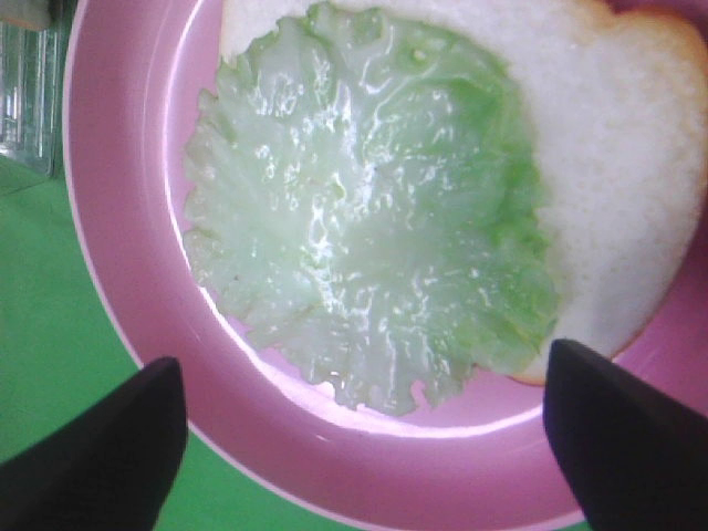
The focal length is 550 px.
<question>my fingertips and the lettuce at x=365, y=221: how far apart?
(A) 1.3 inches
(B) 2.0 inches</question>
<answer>(B)</answer>
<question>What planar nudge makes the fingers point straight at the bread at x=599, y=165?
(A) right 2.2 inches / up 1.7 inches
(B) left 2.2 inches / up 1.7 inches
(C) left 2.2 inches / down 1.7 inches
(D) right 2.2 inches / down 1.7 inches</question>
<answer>(A)</answer>
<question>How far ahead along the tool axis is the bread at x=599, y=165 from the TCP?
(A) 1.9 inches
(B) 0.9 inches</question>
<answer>(B)</answer>
